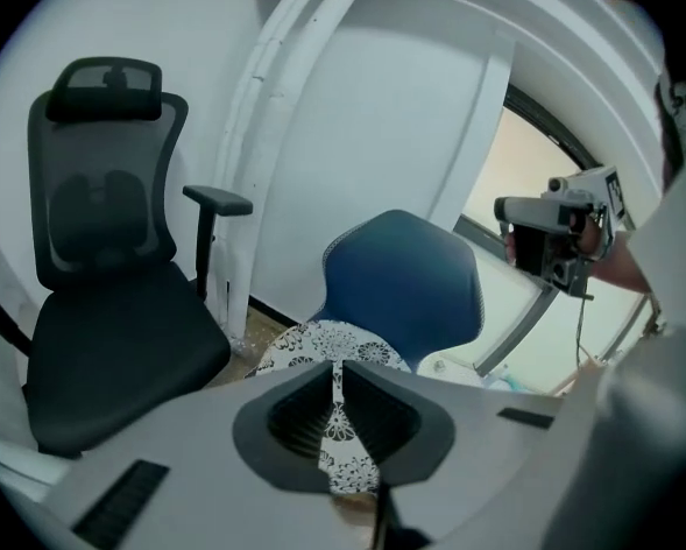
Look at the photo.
- I want the one farther from the camera, the spot at pixel (x=423, y=310) or the spot at pixel (x=290, y=180).
- The spot at pixel (x=290, y=180)
- I want to know how far the cushion at (x=337, y=342) is from the camera.
- 0.467 m
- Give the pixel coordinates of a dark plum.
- I don't see a dark plum.
- Checking: how far is the spot at pixel (x=330, y=316) from my camera right now?
- 0.579 m
- Locate a blue chair with one point.
- (x=400, y=277)
